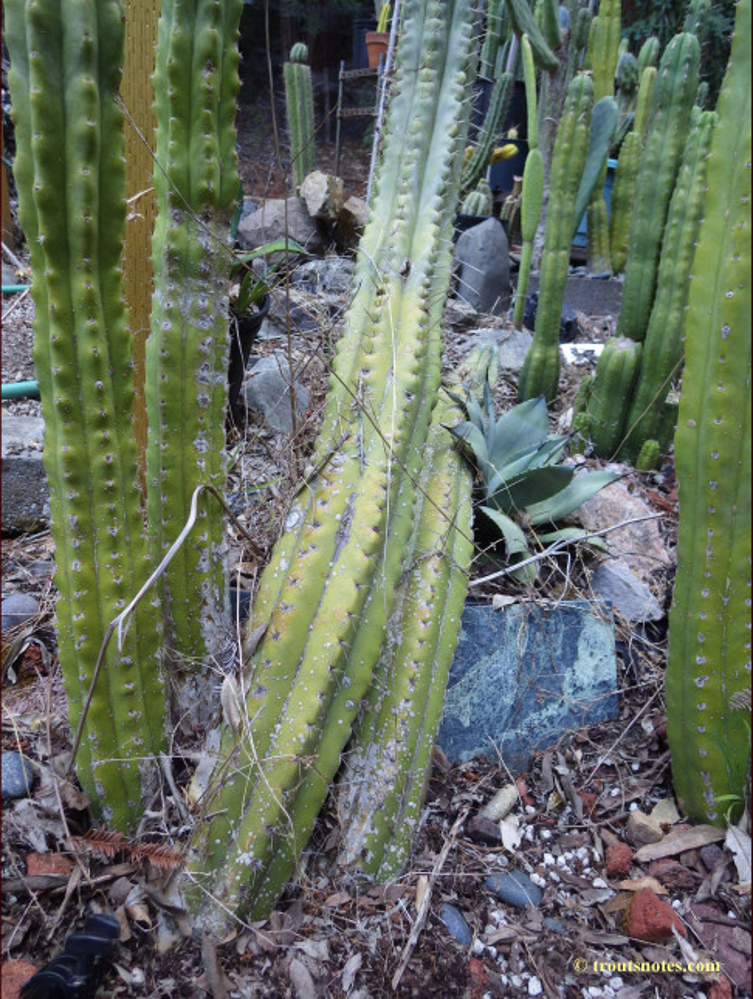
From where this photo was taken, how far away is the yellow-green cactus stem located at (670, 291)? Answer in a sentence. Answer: The range from the camera to the yellow-green cactus stem located at (670, 291) is 1.86 meters.
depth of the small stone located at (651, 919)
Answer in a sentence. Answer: The small stone located at (651, 919) has a depth from the camera of 1.13 meters.
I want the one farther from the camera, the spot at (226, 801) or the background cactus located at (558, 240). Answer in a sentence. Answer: Of the two, the spot at (226, 801) and the background cactus located at (558, 240), the farther is the background cactus located at (558, 240).
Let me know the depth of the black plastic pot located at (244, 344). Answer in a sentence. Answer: Seen from the camera, the black plastic pot located at (244, 344) lies at a depth of 1.78 meters.
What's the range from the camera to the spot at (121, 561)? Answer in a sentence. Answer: Looking through the camera, the spot at (121, 561) is about 1.08 meters away.
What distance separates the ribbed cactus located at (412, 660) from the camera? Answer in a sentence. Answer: The camera sees the ribbed cactus located at (412, 660) at a depth of 1.23 meters.
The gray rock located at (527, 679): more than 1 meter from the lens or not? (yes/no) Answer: yes
